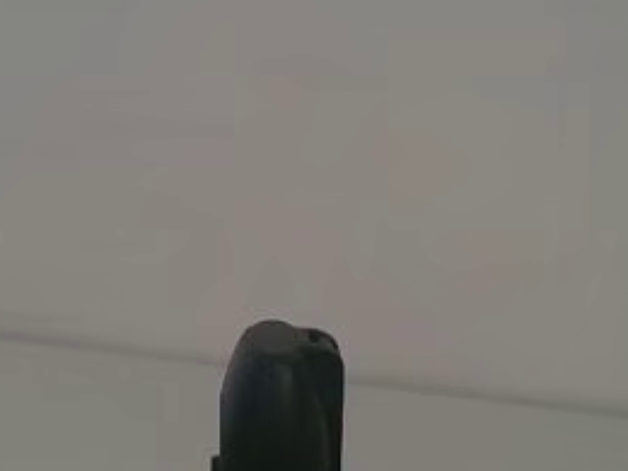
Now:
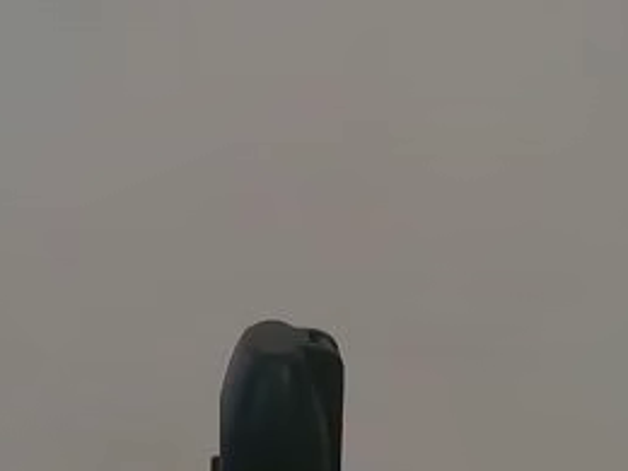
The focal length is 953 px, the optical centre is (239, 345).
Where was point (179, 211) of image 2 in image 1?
out of view
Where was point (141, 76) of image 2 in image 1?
out of view
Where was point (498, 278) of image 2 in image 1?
out of view
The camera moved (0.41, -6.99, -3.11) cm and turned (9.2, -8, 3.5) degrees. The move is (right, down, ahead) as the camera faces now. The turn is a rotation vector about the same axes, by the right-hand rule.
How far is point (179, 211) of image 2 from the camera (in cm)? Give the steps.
Match in image 1: out of view, so can't triangulate
Estimated depth ≈ 55.2 cm
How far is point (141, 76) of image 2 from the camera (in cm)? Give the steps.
Match in image 1: out of view, so can't triangulate
Estimated depth ≈ 53.3 cm
